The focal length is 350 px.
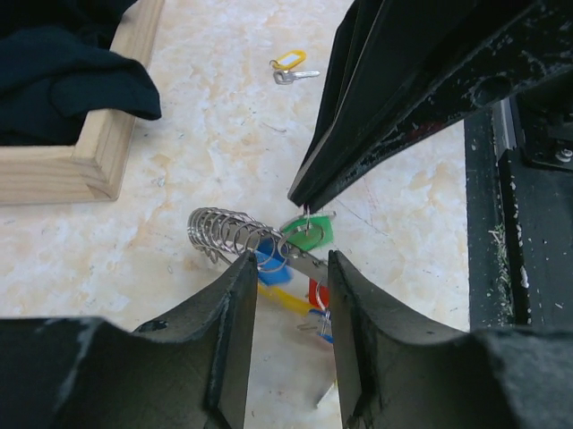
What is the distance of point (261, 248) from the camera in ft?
0.552

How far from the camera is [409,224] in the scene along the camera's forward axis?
11.47 inches

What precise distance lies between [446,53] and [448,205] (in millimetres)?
240

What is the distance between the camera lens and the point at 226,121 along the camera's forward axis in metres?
0.351

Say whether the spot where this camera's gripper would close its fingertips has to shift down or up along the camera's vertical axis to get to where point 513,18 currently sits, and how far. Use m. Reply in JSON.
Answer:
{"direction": "up", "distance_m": 0.062}

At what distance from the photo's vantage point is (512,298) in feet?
0.899

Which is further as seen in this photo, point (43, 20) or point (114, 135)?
point (43, 20)

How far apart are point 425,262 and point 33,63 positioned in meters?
0.342

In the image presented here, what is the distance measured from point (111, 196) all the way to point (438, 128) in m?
0.263

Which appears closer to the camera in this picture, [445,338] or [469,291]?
[445,338]

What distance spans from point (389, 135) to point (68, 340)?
97 mm

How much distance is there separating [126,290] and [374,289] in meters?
0.205

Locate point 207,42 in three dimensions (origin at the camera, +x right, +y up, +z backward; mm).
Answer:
(-104, 214, -429)

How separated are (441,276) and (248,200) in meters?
0.166

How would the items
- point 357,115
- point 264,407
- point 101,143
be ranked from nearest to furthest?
point 357,115
point 264,407
point 101,143

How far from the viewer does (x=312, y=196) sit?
0.442 ft

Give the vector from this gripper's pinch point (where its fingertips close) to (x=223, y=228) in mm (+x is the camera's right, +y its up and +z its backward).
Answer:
(-36, 12, -33)

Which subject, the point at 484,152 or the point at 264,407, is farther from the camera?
the point at 484,152

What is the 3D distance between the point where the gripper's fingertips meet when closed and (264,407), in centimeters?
11.7

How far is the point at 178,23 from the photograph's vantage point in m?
0.451

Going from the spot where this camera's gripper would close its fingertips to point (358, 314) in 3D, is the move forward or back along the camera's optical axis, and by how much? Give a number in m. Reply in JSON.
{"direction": "back", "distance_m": 0.064}

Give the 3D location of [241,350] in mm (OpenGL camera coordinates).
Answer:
(-14, -39, -100)

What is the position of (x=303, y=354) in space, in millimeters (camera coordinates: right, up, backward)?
(8, -92, -229)

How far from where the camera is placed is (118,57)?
29.3 centimetres

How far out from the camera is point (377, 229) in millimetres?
287

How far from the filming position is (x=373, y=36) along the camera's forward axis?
0.090 m

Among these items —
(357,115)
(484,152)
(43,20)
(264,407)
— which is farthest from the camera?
(484,152)
